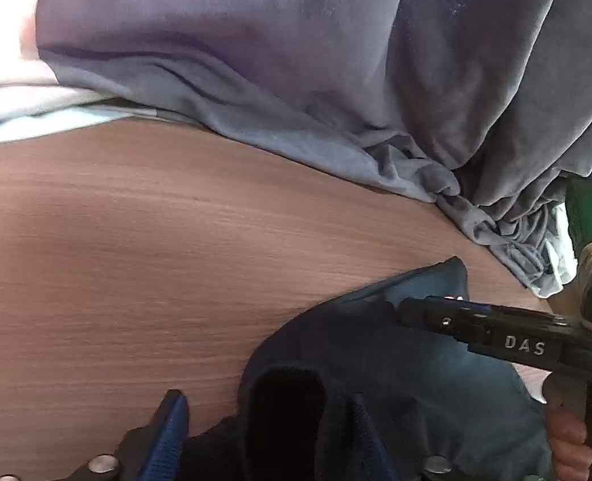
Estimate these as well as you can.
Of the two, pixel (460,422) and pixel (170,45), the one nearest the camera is pixel (460,422).
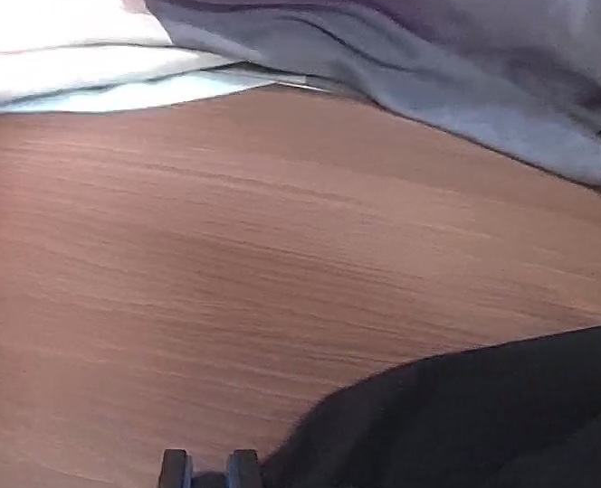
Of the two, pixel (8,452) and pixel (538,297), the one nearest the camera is pixel (8,452).
